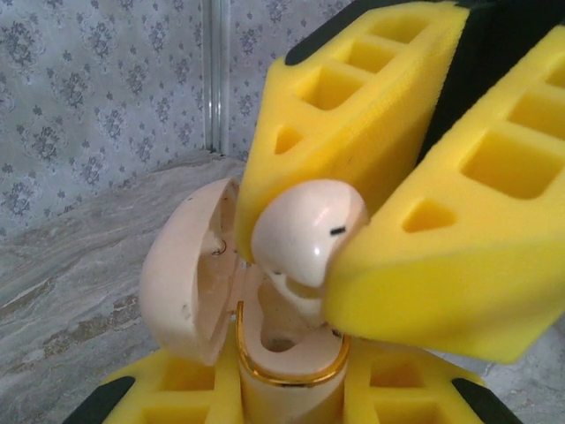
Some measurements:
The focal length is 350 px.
What distance separates the wireless bluetooth earbuds located at (305, 230) from the camera?
about 1.8 inches
What's the z-distance of the charging case located at (287, 349) from the camera?
about 2.6 inches
Please report the distance between the lens and the point at (94, 196).
about 23.2 inches
What's the distance to the point at (297, 224) from the camera position?
about 1.8 inches
Could you estimate how far the point at (219, 124) is from the camera?
about 31.8 inches
Check which of the point at (312, 400) and the point at (44, 142) is farther from the camera.
the point at (44, 142)
Compare the depth of the point at (548, 345) and the point at (473, 18); which is closer to the camera?
the point at (473, 18)
